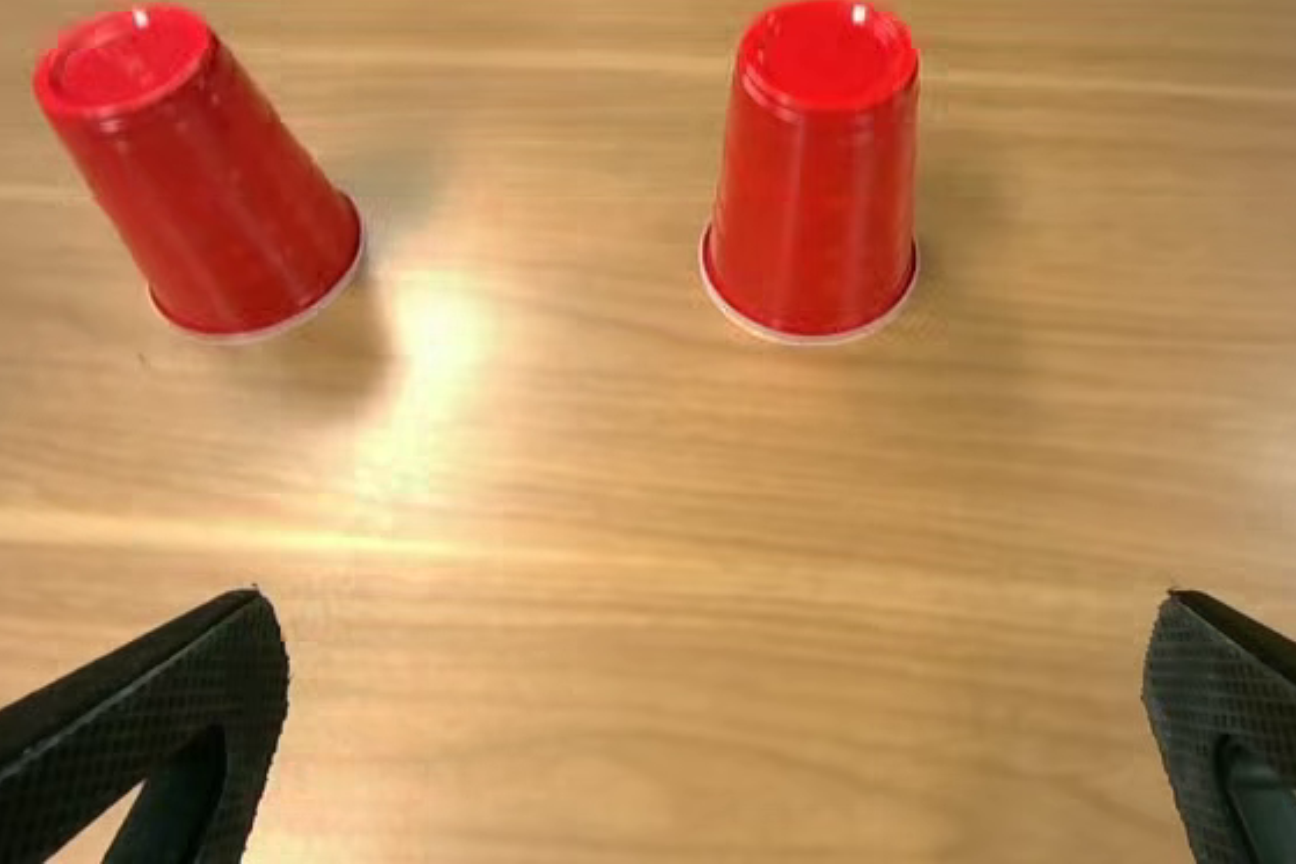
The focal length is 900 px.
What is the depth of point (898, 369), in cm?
37.4
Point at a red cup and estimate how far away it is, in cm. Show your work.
Location: (244, 239)
Endpoints: (118, 229), (272, 106)
Size in pixels = sqrt((272 - 118)^2 + (229 - 106)^2) = 197 px
Real size: about 7.5 cm
Depth = focal length * real size / size in pixels = 900 * 7.5 / 197 = 34.3 cm
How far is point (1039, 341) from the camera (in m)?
0.380
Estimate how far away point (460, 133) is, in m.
0.459
